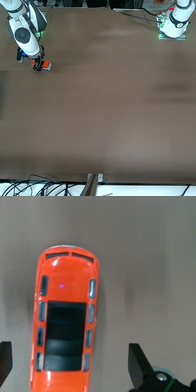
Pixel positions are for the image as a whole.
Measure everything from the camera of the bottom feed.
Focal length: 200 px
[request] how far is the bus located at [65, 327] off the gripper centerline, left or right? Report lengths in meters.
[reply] 0.005 to the left
